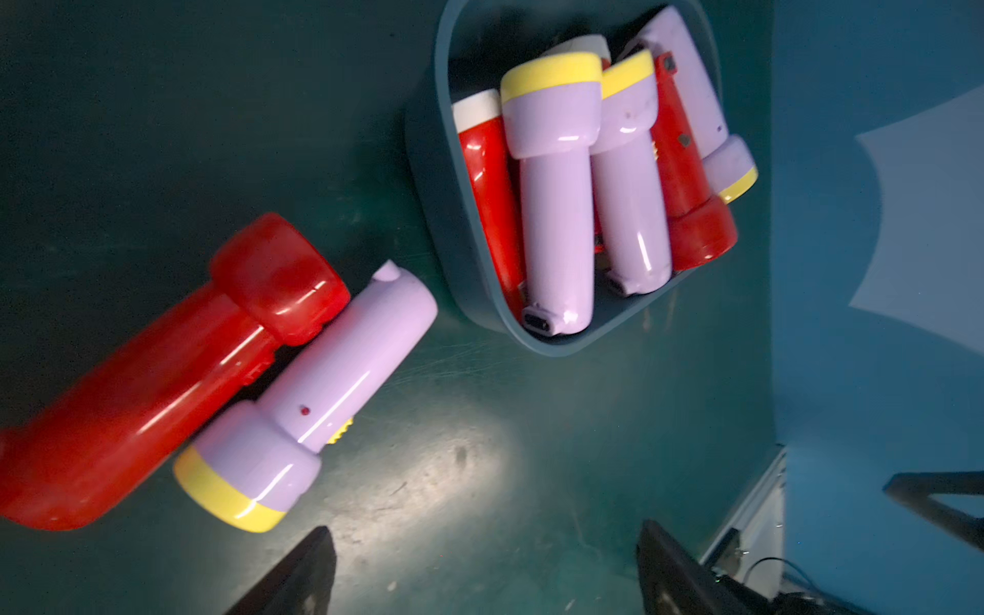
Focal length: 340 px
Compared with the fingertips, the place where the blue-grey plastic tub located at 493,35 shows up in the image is higher.
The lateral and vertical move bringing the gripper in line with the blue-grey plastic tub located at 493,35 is 0.4 centimeters right and 13.4 centimeters up.
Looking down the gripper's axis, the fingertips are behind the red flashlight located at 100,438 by 2.6 centimeters.
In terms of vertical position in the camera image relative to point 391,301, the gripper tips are further down.
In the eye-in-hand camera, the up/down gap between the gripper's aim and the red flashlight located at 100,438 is 0.2 centimeters up.
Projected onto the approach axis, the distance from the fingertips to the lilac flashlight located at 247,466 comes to 3.5 centimeters.
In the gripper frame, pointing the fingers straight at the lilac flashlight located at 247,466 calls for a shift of 9.5 centimeters left and 2.1 centimeters down.
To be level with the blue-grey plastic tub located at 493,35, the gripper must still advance 16.8 centimeters.
